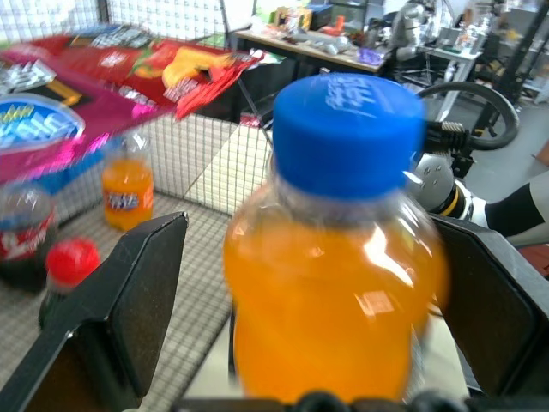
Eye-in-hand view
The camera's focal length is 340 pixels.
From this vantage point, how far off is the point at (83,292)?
0.06 meters.
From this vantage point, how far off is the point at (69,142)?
0.17 meters.
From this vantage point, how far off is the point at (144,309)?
0.07 meters.
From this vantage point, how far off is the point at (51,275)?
0.21 meters.
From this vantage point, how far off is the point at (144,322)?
0.07 meters.
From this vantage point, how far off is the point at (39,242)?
0.33 meters.
